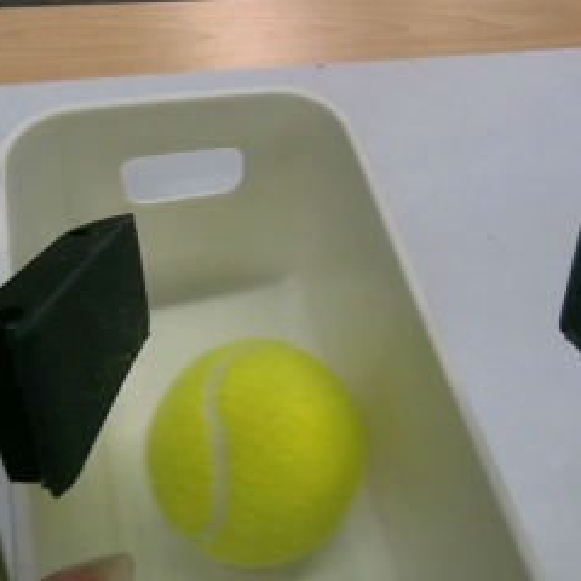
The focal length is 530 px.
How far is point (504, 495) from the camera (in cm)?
11.1
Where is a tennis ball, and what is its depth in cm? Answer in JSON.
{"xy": [255, 441], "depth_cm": 14.8}
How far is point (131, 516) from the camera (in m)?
0.183
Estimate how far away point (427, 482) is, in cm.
14.2
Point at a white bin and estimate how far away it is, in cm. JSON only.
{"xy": [274, 262], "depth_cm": 22.5}
